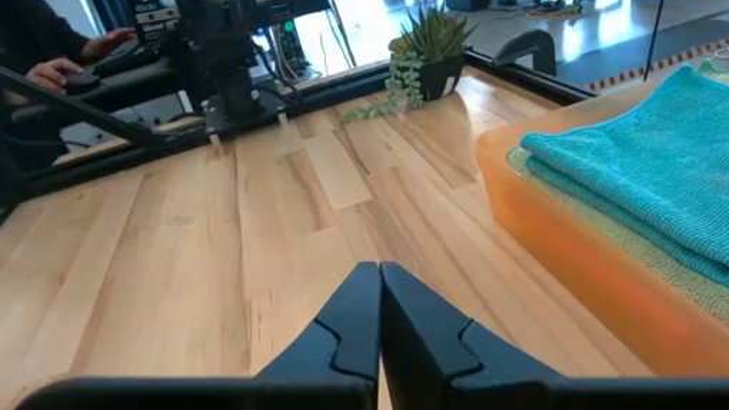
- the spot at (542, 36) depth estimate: 26.5 inches.
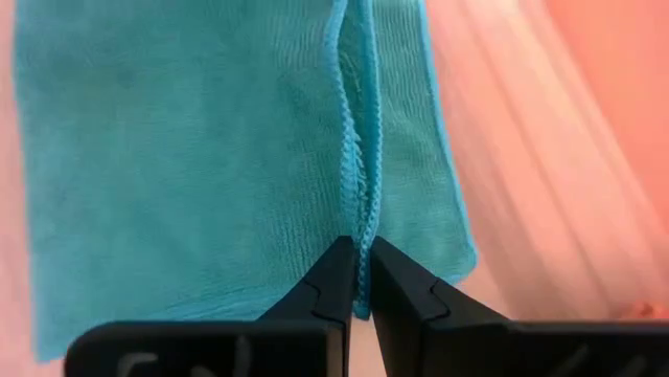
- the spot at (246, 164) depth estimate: 5.4 inches.
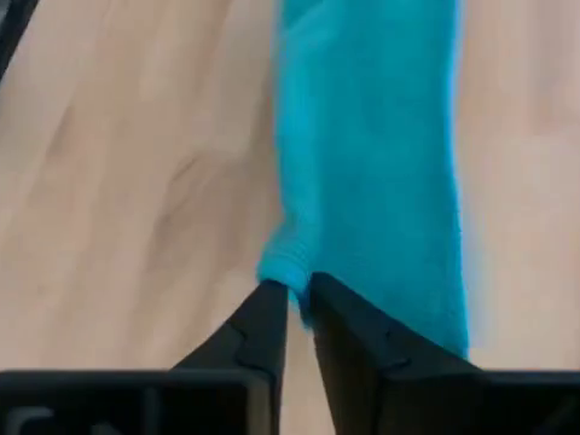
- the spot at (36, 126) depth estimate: 11.2 inches.
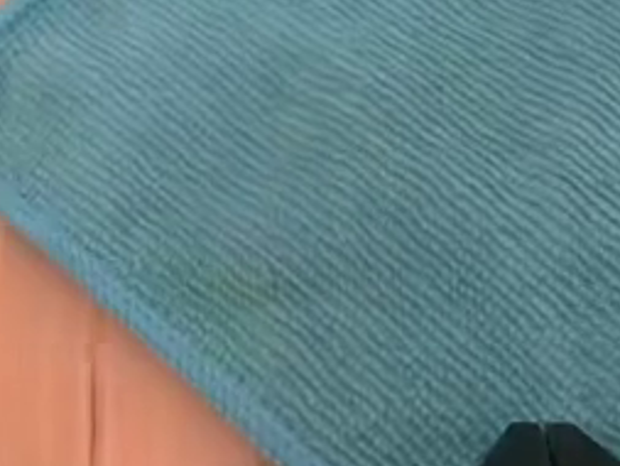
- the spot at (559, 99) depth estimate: 5.1 inches.
